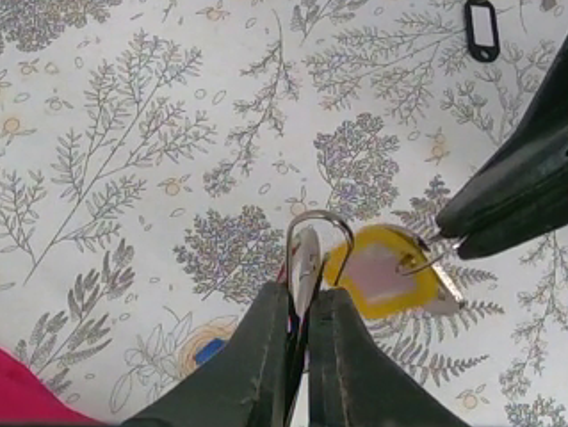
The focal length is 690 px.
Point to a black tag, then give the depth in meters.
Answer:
(481, 27), 0.451 meters

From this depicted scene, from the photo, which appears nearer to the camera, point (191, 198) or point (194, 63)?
point (191, 198)

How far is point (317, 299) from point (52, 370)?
26.5 centimetres

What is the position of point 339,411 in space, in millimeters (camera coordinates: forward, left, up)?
(80, -6, -23)

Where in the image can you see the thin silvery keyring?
(324, 216)

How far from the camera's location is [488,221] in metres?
0.128

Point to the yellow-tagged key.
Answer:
(385,274)

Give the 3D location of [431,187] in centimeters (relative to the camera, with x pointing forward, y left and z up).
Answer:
(41.4, -8.9, 1.6)

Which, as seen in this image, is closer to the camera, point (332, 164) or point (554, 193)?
point (554, 193)

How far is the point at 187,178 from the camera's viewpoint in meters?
0.396

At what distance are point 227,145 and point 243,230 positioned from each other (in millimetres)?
53

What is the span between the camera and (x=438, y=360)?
382 millimetres

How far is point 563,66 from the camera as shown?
0.481ft

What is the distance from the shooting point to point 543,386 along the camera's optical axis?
0.385 metres

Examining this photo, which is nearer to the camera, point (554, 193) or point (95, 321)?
point (554, 193)

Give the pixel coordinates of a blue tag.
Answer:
(207, 353)

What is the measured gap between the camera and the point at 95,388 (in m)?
0.355

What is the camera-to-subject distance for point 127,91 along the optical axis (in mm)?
408

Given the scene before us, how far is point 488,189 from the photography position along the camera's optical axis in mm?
126

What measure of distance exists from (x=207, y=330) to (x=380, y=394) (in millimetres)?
293

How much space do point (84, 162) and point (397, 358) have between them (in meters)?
0.205
